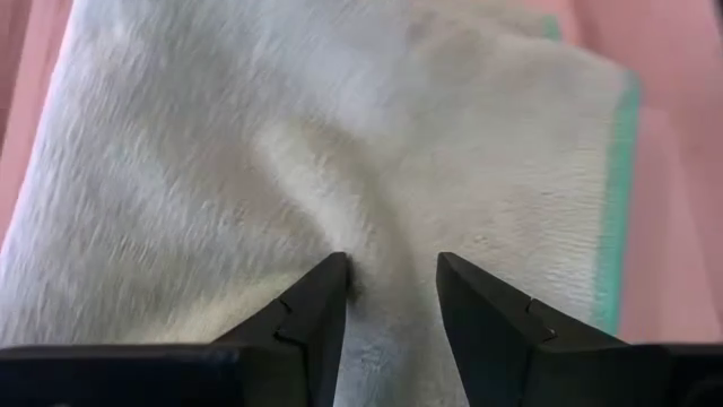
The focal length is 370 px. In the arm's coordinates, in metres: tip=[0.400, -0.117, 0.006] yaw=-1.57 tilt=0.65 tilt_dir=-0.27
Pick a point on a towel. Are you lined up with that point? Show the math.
Towel: at (275, 131)
Going straight down, the gripper lands at: (389, 273)
Gap right in the image ≈ -0.040 m
Gap up in the image ≈ 0.047 m
Image right, in the arm's axes = (cos(yaw), sin(yaw)) = (cos(-1.57), sin(-1.57)) = (0.001, -1.000)
Image up, in the arm's axes = (-sin(yaw), cos(yaw)) = (1.000, 0.001)
Move = gap right × image right + gap up × image up = -0.040 × (0.001, -1.000) + 0.047 × (1.000, 0.001) = (0.047, 0.040) m
Goal = tip + move = (0.400, -0.117) + (0.047, 0.040) = (0.447, -0.077) m
Length of the move = √(0.047² + 0.040²) = 0.062 m
Lined up (within 0.02 m)? 0.062 ≥ 0.02, so no
